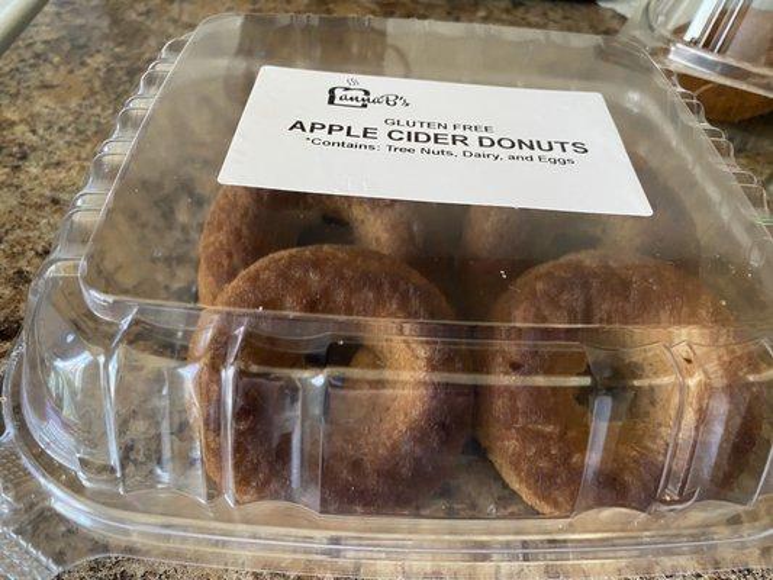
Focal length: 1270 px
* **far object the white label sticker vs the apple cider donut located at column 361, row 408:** white label sticker
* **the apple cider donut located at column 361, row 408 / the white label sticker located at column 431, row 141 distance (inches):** 3.4
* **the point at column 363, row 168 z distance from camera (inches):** 13.4
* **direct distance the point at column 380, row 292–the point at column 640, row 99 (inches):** 5.3
